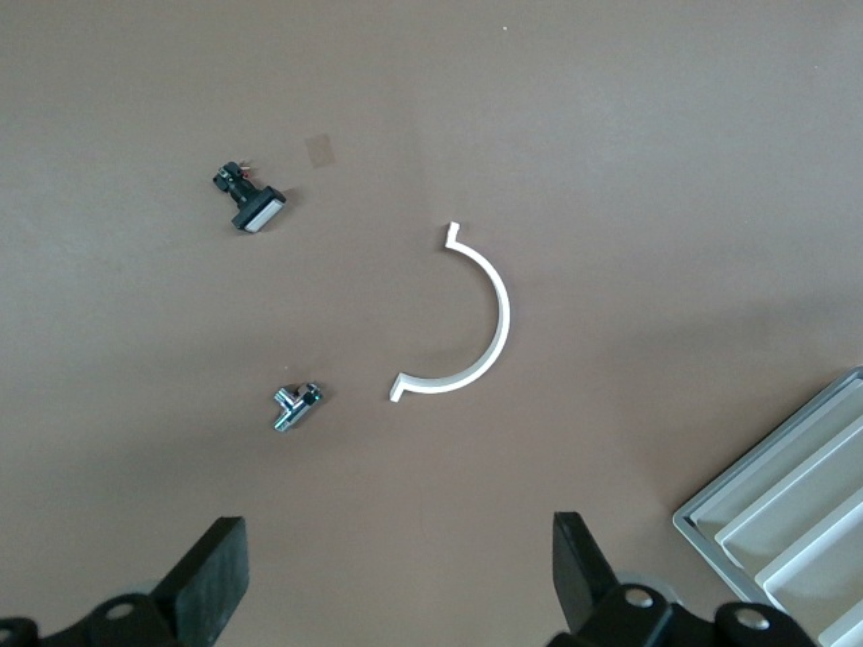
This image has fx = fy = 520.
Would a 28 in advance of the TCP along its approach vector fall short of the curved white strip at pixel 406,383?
no

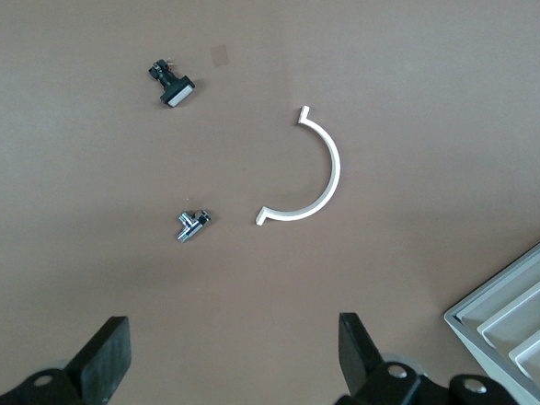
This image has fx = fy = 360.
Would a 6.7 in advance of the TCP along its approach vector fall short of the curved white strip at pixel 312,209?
yes

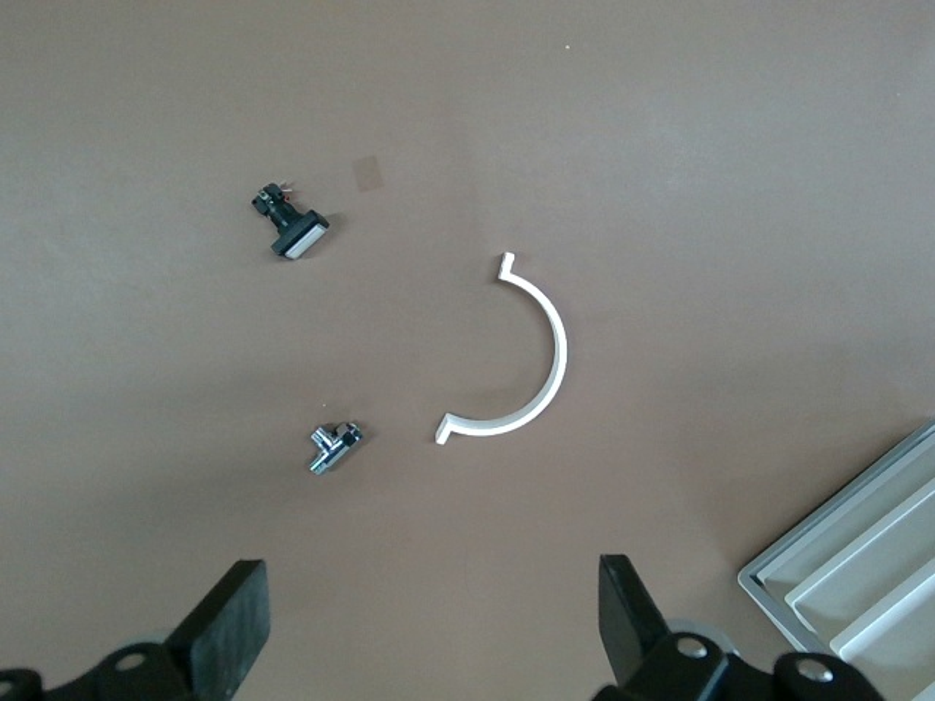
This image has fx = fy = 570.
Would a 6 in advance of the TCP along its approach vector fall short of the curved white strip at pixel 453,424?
yes

